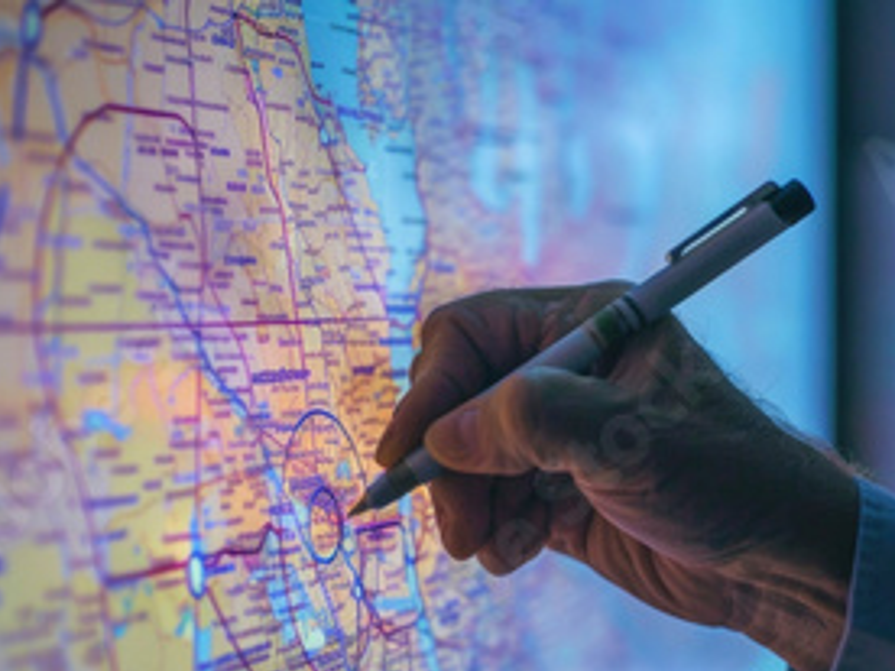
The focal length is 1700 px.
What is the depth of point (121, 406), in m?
0.347
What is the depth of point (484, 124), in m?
0.487
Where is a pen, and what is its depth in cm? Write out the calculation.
Location: (637, 306)
Edge pixels: (351, 513), (802, 186)
Span in the image = √((802 − 351)² + (513 − 186)²) = 557 px
Real span ≈ 13.7 cm
Depth = focal length × real span / span in the image = 1700 × 13.7 / 557 = 41.8 cm
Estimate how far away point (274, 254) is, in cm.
39.1
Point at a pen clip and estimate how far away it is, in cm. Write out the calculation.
Location: (721, 222)
Edge pixels: (666, 260), (773, 183)
Span in the image = √((773 − 666)² + (260 − 183)²) = 132 px
Real span ≈ 3.3 cm
Depth = focal length × real span / span in the image = 1700 × 3.3 / 132 = 42.5 cm
